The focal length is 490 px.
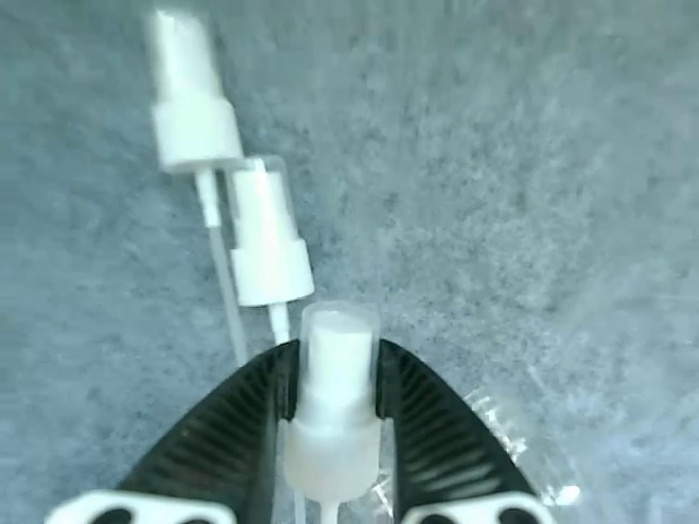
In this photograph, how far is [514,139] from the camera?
0.486 feet

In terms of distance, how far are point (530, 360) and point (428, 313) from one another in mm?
36

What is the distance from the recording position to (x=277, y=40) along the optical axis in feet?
0.483

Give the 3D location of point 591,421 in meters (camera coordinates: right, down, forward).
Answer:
(0.075, 0.052, 0.162)

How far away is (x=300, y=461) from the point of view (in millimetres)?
122

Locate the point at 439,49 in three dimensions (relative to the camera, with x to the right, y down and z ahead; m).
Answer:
(0.023, -0.063, 0.145)

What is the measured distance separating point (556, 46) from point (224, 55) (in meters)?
0.098

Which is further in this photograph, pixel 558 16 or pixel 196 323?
pixel 196 323

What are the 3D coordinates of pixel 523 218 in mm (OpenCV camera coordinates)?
(50, -14, 152)

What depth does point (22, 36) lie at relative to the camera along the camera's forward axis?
0.151 meters

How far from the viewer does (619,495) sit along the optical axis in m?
0.165

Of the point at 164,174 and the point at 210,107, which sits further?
the point at 164,174

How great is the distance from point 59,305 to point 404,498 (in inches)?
5.54

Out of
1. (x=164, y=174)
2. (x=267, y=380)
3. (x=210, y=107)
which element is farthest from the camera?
(x=164, y=174)

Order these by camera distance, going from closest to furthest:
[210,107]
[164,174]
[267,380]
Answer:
[267,380] < [210,107] < [164,174]

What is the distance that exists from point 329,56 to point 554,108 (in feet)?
0.224

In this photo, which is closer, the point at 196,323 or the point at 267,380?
the point at 267,380

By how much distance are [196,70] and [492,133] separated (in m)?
0.086

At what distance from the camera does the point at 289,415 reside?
0.119 m

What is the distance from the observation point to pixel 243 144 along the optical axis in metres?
0.153

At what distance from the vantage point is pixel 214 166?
13.9 centimetres

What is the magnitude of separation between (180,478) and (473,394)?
106 millimetres

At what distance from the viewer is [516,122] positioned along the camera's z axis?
0.483 ft
